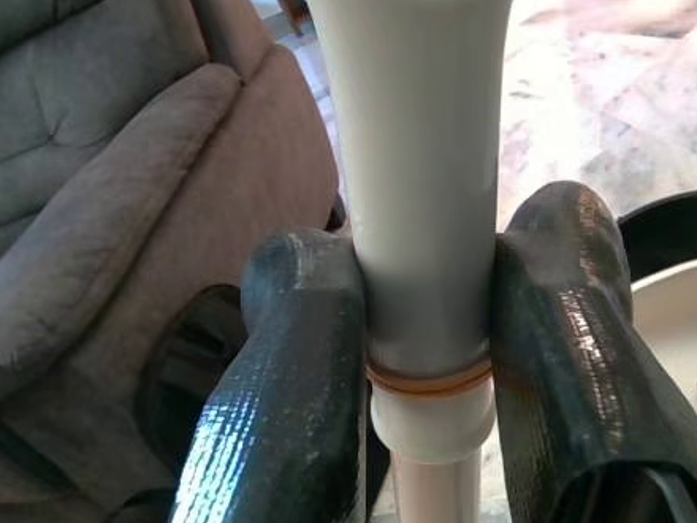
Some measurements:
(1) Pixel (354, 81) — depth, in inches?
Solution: Pixel (354, 81) sits 2.9 inches from the camera.
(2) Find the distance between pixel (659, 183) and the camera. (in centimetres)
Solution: In this image, the depth of pixel (659, 183) is roughly 119.3 centimetres.
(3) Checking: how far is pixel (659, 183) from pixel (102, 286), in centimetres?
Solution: Between pixel (659, 183) and pixel (102, 286), the distance is 98.7 centimetres.
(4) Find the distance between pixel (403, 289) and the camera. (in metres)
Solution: From where the picture was taken, pixel (403, 289) is about 0.088 metres away.
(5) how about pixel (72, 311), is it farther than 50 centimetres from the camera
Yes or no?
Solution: Yes.
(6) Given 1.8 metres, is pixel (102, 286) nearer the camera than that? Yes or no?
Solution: Yes.
